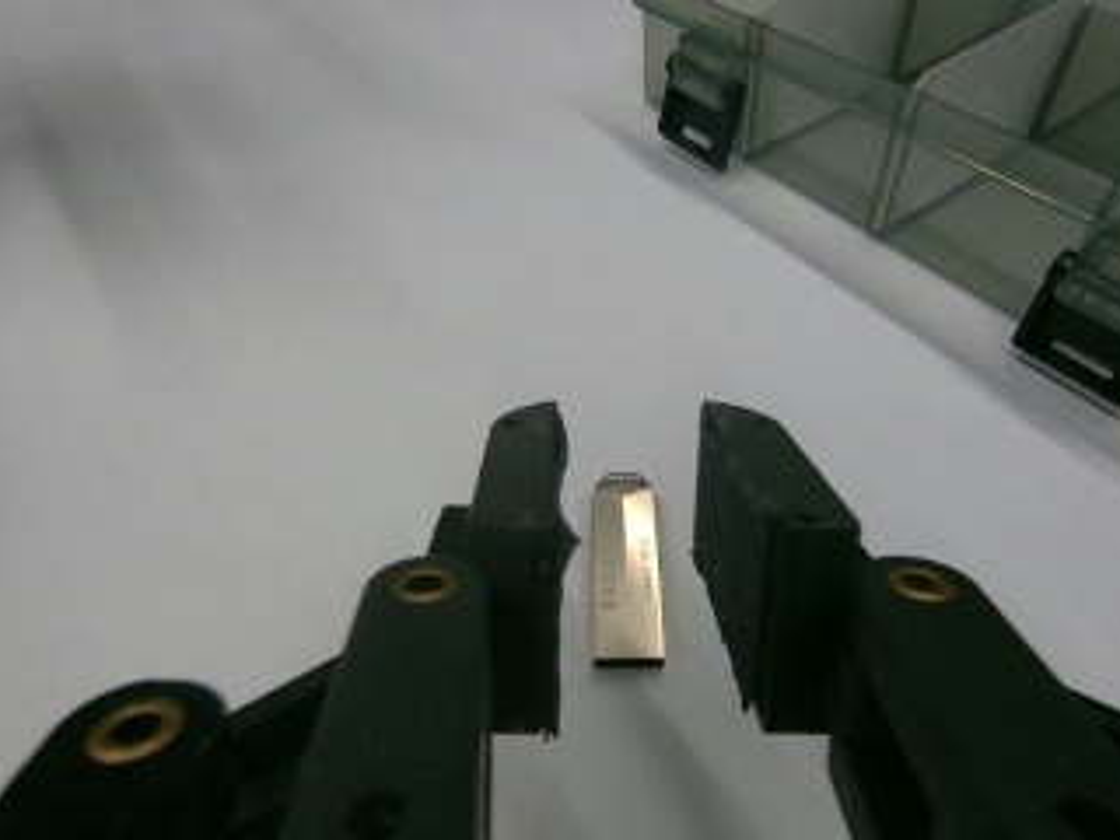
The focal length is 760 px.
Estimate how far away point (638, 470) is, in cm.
15.6
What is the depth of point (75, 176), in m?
0.246
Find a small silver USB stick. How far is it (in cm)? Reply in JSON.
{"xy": [628, 568], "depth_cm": 13.9}
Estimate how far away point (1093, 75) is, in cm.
19.8
